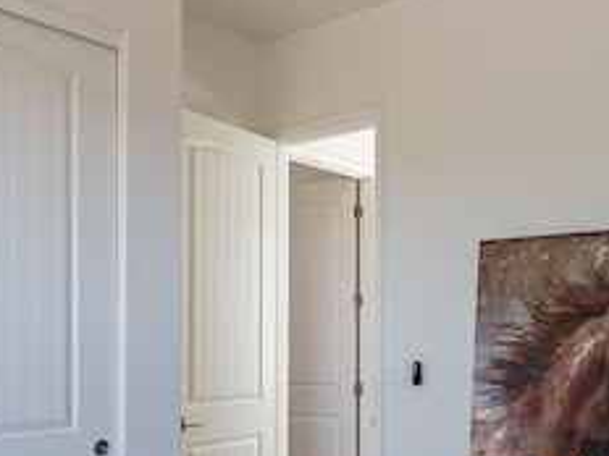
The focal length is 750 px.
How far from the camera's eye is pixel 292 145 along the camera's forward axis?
426 cm

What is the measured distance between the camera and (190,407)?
3.68m

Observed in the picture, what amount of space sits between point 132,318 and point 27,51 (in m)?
0.97

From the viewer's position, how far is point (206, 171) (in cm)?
387

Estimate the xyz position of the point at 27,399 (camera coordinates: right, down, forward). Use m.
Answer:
(-0.92, 0.60, 2.71)

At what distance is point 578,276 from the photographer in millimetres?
2870

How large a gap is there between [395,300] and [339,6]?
4.85 ft

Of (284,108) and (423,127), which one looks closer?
(423,127)

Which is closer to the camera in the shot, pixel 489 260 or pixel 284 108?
pixel 489 260

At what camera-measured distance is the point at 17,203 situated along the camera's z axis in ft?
9.06

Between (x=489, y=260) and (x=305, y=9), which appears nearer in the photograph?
(x=489, y=260)

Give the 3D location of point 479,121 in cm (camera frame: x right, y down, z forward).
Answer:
(80, -47, 338)

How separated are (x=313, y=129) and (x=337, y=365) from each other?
1.78 m

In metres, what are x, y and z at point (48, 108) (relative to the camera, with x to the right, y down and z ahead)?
(-0.85, -0.39, 2.88)

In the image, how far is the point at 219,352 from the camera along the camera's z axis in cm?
383

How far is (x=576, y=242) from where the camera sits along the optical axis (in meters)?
2.91

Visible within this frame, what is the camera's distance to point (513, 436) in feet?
9.83

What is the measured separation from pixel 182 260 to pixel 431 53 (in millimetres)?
1496

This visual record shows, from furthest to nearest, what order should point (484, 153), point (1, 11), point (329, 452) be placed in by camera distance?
1. point (329, 452)
2. point (484, 153)
3. point (1, 11)

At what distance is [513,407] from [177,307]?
145cm

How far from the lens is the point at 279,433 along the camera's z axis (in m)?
4.06

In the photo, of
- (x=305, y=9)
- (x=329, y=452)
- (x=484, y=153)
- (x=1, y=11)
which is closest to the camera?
(x=1, y=11)

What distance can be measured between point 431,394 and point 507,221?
2.89ft
